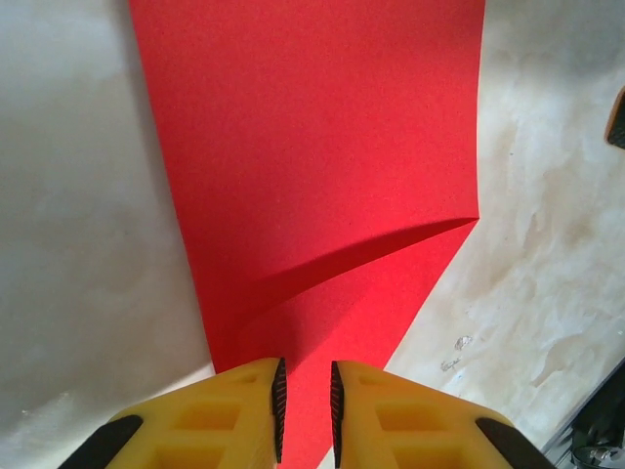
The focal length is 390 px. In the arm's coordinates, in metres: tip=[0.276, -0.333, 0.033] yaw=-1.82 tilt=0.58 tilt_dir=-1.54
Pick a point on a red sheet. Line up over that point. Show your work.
Red sheet: pixel (315, 119)
Going straight down, the gripper lands at: (276, 344)
Gap right in the picture ≈ 0.012 m
Gap up in the picture ≈ 0.060 m
Picture right, in the arm's axes = (cos(yaw), sin(yaw)) = (cos(-1.82), sin(-1.82)) = (-0.247, -0.969)
Picture up, in the arm's axes = (-sin(yaw), cos(yaw)) = (0.969, -0.247)
Move = gap right * picture right + gap up * picture up = 0.012 * (-0.247, -0.969) + 0.060 * (0.969, -0.247) = (0.055, -0.026) m
New position = tip + move = (0.276, -0.333) + (0.055, -0.026) = (0.331, -0.359) m
Distance to move = sqrt(0.055^2 + (-0.026)^2) = 0.061 m
Lined up before moving (within 0.02 m)? 0.061 >= 0.02, so no
